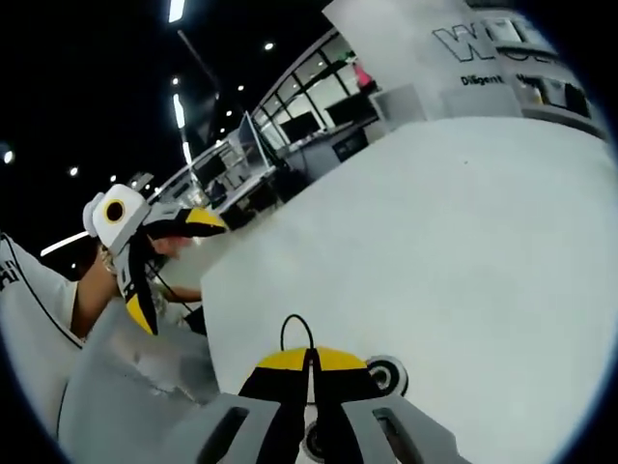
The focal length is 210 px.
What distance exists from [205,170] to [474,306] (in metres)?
3.908

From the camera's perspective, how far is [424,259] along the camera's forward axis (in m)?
0.213

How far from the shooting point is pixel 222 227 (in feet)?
0.592

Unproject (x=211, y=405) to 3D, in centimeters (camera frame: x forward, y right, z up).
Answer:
(4.5, -3.2, -5.1)

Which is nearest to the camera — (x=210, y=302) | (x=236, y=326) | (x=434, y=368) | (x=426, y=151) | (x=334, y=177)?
(x=434, y=368)

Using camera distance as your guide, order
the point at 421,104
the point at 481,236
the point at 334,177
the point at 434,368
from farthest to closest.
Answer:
the point at 421,104 → the point at 334,177 → the point at 481,236 → the point at 434,368

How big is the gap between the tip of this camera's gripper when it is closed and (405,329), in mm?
92

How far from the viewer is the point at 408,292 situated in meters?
0.193

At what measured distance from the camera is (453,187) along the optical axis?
0.929 feet

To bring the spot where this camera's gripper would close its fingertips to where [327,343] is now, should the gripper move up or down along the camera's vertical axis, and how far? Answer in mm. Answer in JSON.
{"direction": "down", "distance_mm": 38}

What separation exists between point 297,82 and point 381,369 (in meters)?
4.508

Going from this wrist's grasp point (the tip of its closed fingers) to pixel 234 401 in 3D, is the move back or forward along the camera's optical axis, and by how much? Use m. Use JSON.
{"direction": "back", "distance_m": 0.077}

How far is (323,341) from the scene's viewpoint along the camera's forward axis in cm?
19.9

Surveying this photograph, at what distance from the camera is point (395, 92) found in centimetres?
118.0

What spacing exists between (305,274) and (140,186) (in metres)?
4.869

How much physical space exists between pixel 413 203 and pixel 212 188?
3.977 metres

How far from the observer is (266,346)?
0.229m

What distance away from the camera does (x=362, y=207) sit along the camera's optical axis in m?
0.385

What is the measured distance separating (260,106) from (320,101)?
6.126ft

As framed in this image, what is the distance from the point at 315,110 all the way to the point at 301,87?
0.593m

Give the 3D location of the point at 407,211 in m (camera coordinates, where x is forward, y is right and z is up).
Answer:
(0.301, 0.156, 0.058)

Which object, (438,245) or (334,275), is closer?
(438,245)

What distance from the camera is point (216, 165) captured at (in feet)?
10.510

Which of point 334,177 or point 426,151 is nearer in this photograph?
point 426,151

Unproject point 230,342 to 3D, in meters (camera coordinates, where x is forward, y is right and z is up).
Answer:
(0.263, -0.121, -0.142)

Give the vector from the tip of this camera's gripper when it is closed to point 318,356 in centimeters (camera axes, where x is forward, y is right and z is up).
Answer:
(-3.4, -0.1, 0.7)

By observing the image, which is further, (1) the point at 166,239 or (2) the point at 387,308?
(1) the point at 166,239
